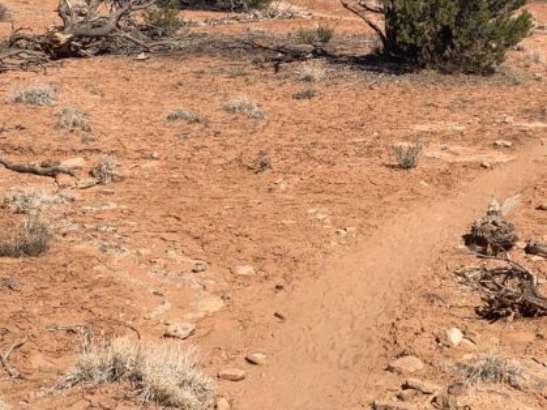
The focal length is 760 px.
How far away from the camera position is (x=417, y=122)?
11675 millimetres

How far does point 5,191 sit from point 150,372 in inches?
176

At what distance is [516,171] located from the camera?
9.11 m

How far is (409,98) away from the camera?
13.3 m

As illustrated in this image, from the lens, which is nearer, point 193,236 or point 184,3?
point 193,236

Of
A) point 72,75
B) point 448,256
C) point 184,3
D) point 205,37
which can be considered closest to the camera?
point 448,256

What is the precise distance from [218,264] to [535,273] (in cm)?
271

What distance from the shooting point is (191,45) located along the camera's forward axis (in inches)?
707

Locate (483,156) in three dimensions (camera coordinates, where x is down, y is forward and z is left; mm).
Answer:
(-657, 9884, -2824)

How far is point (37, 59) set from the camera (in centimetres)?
1619

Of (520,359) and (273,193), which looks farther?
(273,193)

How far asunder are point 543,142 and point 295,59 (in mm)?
7598

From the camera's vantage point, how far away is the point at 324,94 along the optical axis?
45.2 ft

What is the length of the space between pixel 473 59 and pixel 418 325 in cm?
1057

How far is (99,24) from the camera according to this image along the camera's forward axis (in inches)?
699

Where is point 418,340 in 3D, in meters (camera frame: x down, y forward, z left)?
(0.94, 5.33, -1.03)

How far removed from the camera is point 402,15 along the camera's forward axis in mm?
15289

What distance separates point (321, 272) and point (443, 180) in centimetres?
292

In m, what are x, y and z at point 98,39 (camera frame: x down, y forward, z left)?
(-3.86, 17.85, 4.01)

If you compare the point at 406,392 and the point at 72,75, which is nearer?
the point at 406,392

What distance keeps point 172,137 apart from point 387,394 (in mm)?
6883

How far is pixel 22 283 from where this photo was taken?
6.14 metres

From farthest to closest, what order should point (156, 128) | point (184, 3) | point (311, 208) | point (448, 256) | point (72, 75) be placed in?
point (184, 3), point (72, 75), point (156, 128), point (311, 208), point (448, 256)
